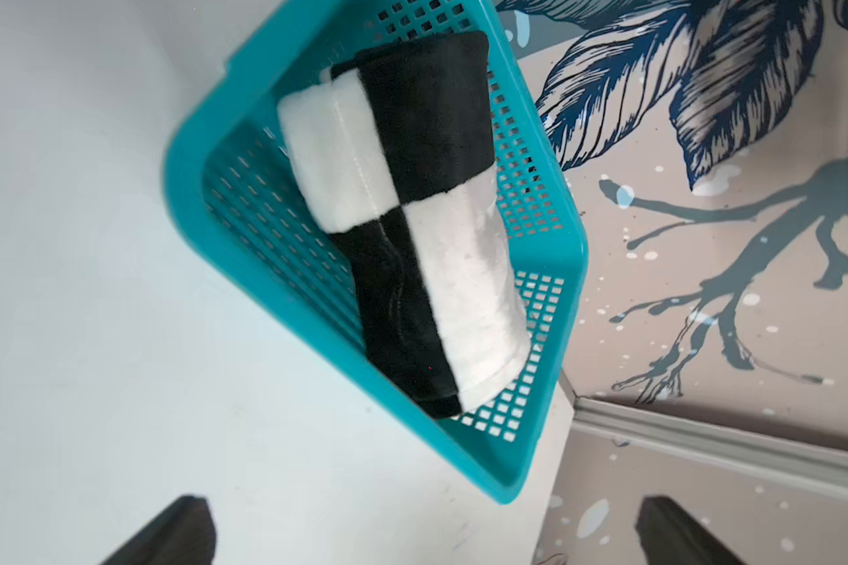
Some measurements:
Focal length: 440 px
- Fingertips to the basket at pixel 187,171, what's the distance in centimetres? Just the number.
= 14.3
